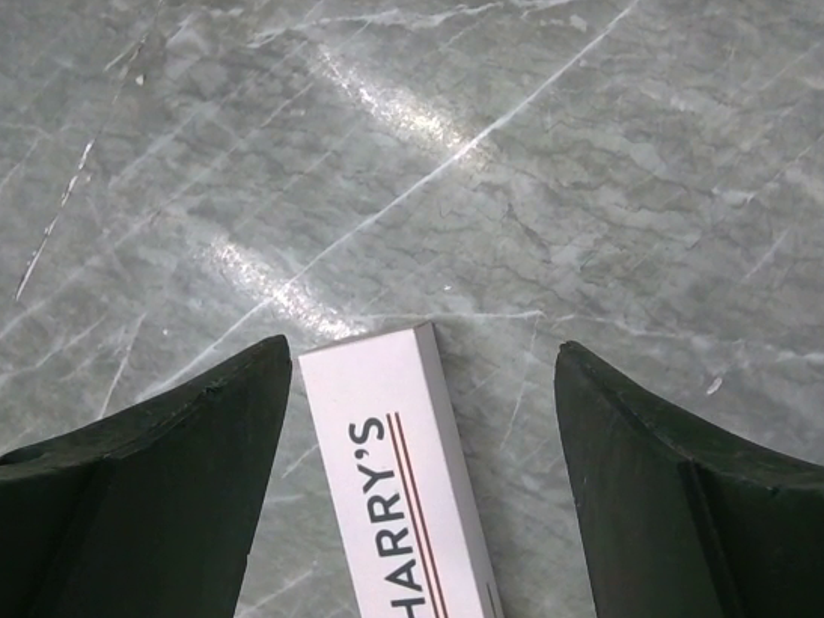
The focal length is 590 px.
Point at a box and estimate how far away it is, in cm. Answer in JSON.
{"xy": [392, 455], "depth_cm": 26.0}
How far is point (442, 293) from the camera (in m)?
0.288
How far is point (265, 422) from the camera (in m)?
0.131
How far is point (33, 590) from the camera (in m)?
0.061
